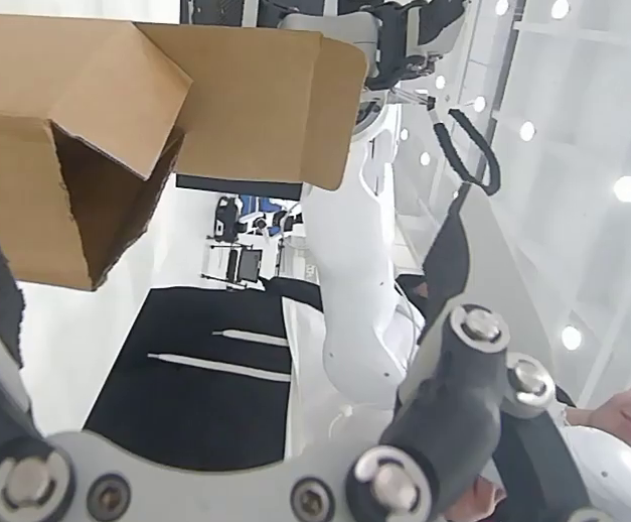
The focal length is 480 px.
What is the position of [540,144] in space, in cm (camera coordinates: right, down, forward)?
(366.5, -191.6, 845.6)

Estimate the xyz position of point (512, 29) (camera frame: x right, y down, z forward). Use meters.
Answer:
(3.429, -3.946, 8.426)

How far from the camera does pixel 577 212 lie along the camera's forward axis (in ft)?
27.344

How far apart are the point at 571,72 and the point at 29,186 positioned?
9.785m

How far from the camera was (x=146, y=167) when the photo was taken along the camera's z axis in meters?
0.153

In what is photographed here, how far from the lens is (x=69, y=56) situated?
0.150 m

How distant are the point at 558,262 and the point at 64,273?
9.116m

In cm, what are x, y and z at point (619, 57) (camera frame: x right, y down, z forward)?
(497.1, -329.3, 828.1)

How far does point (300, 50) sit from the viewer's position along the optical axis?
19.1 cm

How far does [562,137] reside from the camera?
8419 millimetres

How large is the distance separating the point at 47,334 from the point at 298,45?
267mm

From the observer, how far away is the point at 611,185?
8340 mm

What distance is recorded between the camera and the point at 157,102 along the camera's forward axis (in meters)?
0.171

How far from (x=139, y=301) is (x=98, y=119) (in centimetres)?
45.5

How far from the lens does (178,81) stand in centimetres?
18.8

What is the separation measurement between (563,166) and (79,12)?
30.043 ft

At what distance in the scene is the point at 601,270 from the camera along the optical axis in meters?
8.346
